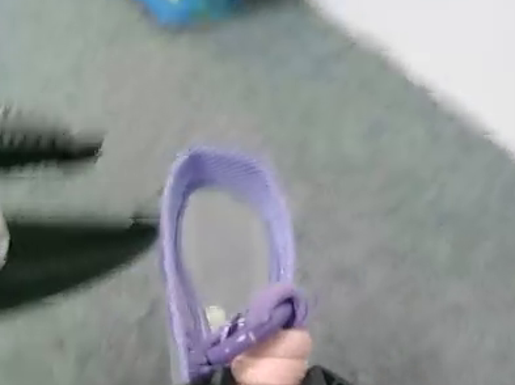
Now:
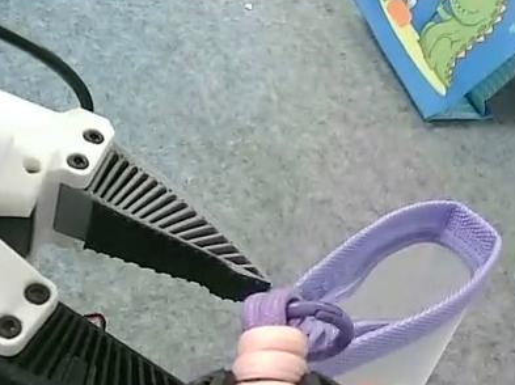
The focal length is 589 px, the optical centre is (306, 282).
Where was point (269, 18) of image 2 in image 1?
out of view
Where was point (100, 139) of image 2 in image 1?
moved
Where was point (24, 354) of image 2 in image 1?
moved
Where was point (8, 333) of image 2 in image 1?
moved
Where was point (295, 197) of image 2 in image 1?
hidden
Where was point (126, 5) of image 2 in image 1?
out of view
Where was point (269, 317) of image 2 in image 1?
moved
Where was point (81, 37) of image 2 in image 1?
out of view
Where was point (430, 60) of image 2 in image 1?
out of view
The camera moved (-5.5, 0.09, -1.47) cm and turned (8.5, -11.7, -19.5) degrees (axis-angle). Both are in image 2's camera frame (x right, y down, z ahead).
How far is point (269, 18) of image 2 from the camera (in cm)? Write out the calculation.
Same point in image 1: out of view, so can't triangulate
Depth by eye ≈ 62.0 cm
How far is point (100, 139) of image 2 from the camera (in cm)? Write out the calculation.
Same point in image 1: it moved, so can't triangulate
Depth by eye ≈ 16.9 cm
